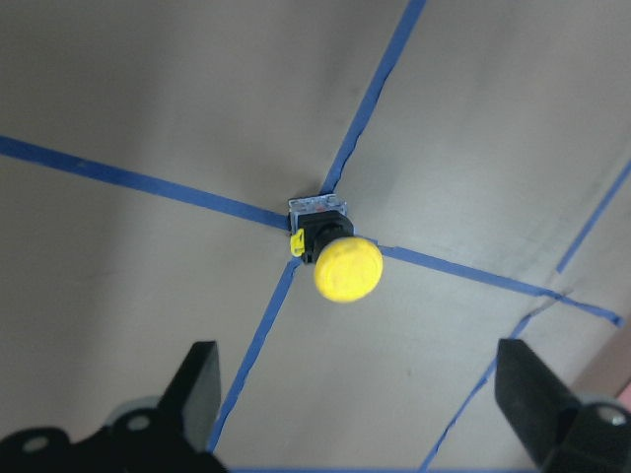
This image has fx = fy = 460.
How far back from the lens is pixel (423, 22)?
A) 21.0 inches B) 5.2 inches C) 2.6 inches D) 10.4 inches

D)

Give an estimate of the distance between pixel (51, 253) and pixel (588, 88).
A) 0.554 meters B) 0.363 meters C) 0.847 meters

B)

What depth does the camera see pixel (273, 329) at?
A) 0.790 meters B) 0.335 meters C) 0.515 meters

B)

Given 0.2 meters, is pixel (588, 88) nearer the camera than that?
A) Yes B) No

B)

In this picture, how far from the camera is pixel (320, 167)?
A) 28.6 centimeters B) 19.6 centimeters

A)

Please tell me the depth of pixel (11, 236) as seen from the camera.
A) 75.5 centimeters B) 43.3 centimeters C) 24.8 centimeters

C)

